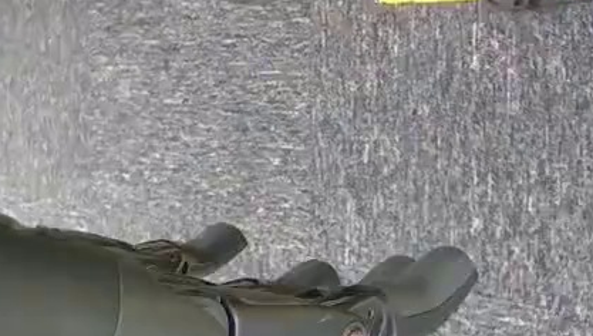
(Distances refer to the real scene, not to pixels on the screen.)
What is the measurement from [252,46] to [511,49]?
360 mm

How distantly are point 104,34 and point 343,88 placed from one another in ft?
1.654

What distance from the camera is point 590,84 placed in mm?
576

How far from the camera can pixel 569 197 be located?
0.602 m

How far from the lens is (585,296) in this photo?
0.605m

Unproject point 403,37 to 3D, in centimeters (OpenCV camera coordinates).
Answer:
(12.2, -14.9, 69.5)

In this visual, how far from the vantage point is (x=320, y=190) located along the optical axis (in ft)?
2.604

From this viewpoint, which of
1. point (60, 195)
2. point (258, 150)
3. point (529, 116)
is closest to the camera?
point (529, 116)

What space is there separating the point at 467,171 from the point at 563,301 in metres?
0.161

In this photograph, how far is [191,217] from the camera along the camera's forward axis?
3.140 feet

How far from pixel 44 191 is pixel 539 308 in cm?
95.0

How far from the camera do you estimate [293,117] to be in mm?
810

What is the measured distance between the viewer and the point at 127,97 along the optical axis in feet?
3.367

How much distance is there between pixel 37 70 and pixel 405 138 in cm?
81.0

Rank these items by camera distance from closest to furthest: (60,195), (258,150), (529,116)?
(529,116) → (258,150) → (60,195)

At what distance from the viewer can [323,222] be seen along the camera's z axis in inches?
31.39

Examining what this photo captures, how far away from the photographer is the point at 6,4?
1.238m

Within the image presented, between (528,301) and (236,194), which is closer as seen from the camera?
(528,301)

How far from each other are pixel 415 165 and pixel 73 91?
70.1cm

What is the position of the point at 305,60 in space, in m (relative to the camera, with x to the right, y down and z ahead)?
(0.011, -0.139, 0.787)

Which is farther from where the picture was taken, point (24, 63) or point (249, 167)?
point (24, 63)

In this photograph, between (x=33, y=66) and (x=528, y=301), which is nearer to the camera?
(x=528, y=301)

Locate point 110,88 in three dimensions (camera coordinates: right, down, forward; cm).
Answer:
(-31.9, -13.6, 105.4)
